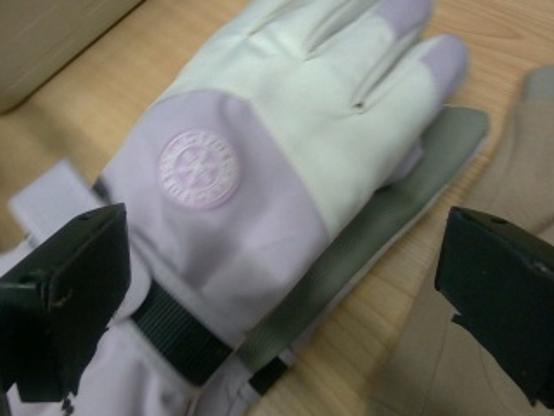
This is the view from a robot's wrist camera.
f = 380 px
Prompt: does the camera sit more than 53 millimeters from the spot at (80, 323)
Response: Yes.

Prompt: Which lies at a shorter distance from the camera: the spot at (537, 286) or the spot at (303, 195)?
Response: The spot at (537, 286).

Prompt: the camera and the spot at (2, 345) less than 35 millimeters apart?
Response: No.

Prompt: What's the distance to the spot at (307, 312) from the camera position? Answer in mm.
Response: Approx. 162 millimeters.

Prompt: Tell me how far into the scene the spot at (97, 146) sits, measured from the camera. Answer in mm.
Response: Approx. 235 millimeters.

